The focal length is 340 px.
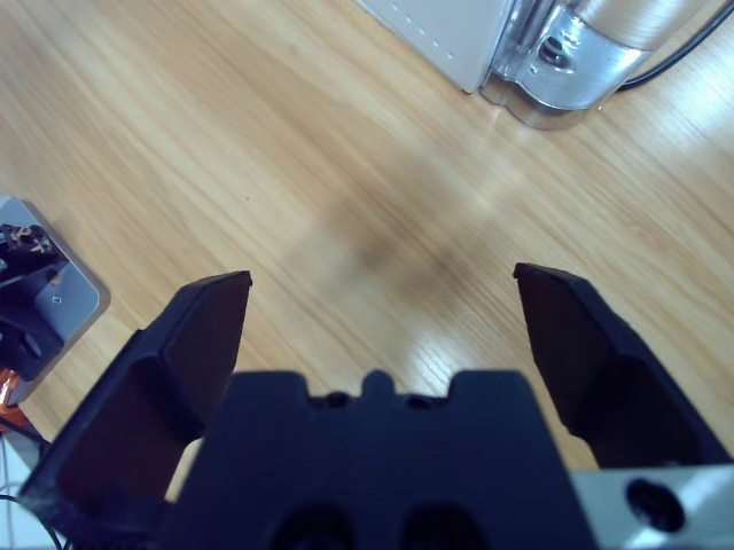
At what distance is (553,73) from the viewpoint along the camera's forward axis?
0.594 feet

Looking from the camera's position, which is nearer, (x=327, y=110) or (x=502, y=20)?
(x=502, y=20)

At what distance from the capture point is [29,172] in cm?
24.4

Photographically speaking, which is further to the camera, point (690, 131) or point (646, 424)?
point (690, 131)

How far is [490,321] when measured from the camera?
222 millimetres

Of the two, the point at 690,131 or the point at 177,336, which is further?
the point at 690,131

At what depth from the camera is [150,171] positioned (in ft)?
0.784

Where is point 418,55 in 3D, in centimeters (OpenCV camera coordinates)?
(2.8, -16.3, 23.4)

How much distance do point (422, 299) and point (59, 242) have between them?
26.1 centimetres

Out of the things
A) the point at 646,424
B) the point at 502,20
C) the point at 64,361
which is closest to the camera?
the point at 646,424

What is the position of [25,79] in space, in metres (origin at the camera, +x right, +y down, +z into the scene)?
(-0.273, -0.165, 0.248)

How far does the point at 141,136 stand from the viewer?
24.1cm

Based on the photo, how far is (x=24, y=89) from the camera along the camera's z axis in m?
0.248

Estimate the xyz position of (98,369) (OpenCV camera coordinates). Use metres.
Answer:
(-0.193, 0.054, 0.234)

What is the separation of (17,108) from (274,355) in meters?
0.279

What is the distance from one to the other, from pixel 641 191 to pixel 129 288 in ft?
1.154

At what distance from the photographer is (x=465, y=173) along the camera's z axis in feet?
0.748

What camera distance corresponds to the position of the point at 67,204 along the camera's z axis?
241 mm

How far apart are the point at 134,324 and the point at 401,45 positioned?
26.7 cm

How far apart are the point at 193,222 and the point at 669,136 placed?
0.327 meters

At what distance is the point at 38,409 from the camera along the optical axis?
235mm

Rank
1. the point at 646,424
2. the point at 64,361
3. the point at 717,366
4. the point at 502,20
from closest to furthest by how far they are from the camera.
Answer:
the point at 646,424 < the point at 502,20 < the point at 717,366 < the point at 64,361

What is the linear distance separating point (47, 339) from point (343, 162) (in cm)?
23.2
